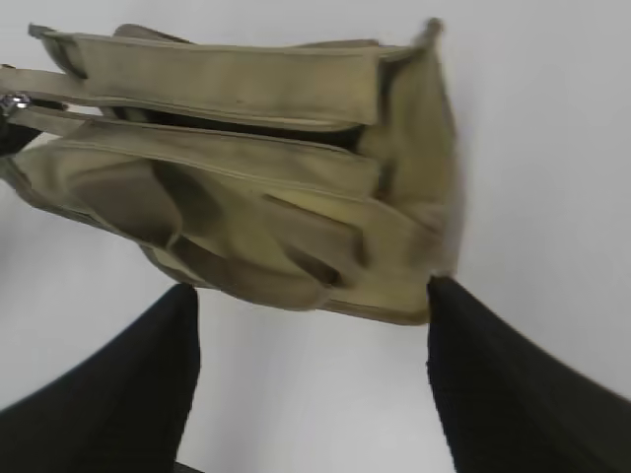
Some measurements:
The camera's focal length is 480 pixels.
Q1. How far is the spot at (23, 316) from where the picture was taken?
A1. 485 mm.

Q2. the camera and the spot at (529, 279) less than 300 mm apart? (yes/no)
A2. No.

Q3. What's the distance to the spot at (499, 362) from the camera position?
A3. 81 mm.

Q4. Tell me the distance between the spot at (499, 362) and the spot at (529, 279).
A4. 306 mm.

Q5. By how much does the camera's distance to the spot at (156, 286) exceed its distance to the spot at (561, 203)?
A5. 86 mm.

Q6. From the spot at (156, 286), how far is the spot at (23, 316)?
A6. 152 mm.

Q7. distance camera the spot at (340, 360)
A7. 387 mm.

